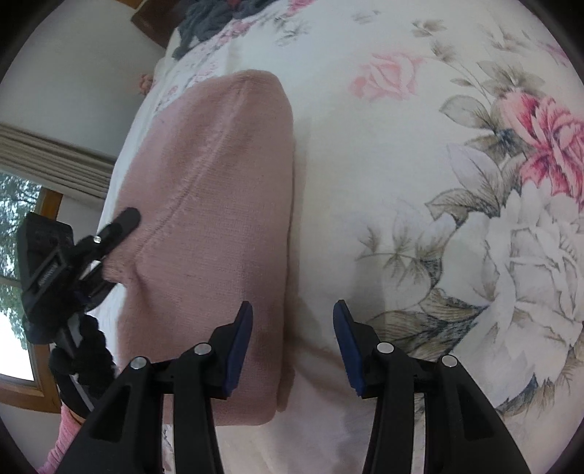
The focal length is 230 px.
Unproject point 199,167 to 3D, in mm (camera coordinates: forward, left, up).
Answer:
(120, 55, 49)

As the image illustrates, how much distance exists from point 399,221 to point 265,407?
159 millimetres

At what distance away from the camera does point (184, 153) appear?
12.0cm

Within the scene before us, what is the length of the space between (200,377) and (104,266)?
116mm

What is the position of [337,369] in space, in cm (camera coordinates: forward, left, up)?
(12.9, -3.0, -7.8)

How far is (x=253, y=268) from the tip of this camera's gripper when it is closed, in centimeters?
3.7

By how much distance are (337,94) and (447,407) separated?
239mm

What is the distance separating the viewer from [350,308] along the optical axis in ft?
0.444

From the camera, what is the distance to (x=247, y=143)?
133 millimetres

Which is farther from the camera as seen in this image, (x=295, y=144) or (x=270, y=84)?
(x=295, y=144)

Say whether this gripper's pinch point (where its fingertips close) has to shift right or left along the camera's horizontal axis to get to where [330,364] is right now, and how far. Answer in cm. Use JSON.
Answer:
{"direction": "right", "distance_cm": 2.5}

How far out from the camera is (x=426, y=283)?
0.354 ft

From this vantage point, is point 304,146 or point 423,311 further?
point 304,146

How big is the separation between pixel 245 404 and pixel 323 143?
0.698 ft

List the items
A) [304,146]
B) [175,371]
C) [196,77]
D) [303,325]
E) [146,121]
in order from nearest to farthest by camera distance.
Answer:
1. [175,371]
2. [303,325]
3. [304,146]
4. [196,77]
5. [146,121]

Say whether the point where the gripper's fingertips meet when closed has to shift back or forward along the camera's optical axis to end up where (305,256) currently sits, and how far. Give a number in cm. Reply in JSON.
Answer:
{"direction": "forward", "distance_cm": 3.7}

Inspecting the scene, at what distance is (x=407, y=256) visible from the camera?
0.390 ft

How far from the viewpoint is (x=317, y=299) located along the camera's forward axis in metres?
0.152

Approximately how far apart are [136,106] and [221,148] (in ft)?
5.986

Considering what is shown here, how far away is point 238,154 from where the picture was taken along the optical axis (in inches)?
5.13

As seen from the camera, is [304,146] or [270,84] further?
[304,146]

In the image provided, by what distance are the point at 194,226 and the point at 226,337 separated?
0.231 ft

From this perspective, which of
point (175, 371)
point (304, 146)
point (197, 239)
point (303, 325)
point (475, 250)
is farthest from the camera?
point (304, 146)

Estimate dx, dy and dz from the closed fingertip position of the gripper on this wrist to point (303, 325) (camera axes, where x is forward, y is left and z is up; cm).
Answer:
(2.5, -0.7, -1.8)

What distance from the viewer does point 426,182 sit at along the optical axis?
0.117 meters

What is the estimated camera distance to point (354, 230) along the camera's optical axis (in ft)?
0.478

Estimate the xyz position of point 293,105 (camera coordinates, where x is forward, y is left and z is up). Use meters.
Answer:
(0.212, -0.002, 0.158)
